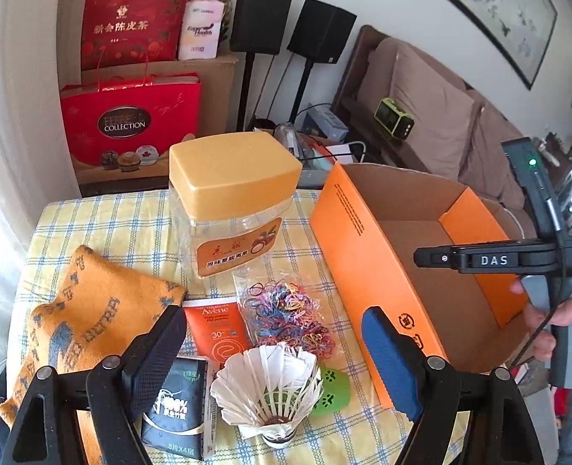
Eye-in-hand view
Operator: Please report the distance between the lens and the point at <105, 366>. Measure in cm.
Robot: Approx. 5.9 cm
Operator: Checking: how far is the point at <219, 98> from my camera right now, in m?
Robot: Approx. 0.563 m
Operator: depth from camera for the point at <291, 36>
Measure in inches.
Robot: Approx. 27.3 in
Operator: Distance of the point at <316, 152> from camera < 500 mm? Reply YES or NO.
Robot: NO
